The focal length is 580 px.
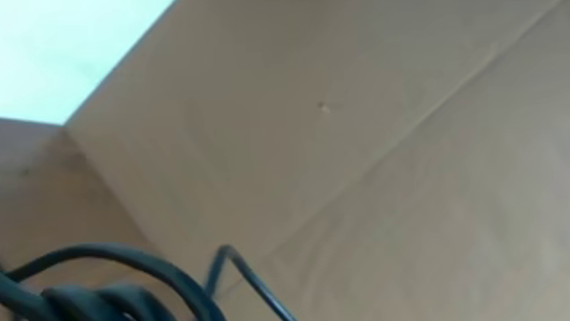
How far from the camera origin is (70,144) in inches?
38.88

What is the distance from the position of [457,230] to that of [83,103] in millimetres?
652

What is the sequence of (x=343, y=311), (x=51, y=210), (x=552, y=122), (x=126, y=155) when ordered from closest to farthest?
1. (x=51, y=210)
2. (x=552, y=122)
3. (x=343, y=311)
4. (x=126, y=155)

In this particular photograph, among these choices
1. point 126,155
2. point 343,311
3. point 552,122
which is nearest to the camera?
point 552,122

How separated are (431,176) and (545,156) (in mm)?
155

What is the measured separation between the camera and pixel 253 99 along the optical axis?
3.076 ft

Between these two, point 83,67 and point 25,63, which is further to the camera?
point 83,67

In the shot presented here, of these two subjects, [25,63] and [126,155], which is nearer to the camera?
[25,63]

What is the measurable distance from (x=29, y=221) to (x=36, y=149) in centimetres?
19.2

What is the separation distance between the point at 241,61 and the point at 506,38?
1.266 feet

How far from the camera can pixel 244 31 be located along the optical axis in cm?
93.9

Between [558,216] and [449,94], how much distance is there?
230 mm

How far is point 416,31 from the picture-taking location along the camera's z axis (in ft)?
2.90

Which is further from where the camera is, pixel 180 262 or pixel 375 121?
pixel 180 262

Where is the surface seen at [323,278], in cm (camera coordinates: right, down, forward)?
(5.9, 18.7, 91.5)

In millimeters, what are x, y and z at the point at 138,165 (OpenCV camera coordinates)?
(-250, 9, 980)

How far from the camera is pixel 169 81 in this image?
96.8 cm

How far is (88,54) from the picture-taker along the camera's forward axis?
0.91 meters

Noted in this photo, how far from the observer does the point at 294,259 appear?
92.5 centimetres

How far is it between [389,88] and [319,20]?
14.8cm

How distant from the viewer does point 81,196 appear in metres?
0.89

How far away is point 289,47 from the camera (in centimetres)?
92.4

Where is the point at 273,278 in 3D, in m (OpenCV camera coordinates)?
(-0.020, 0.191, 0.930)
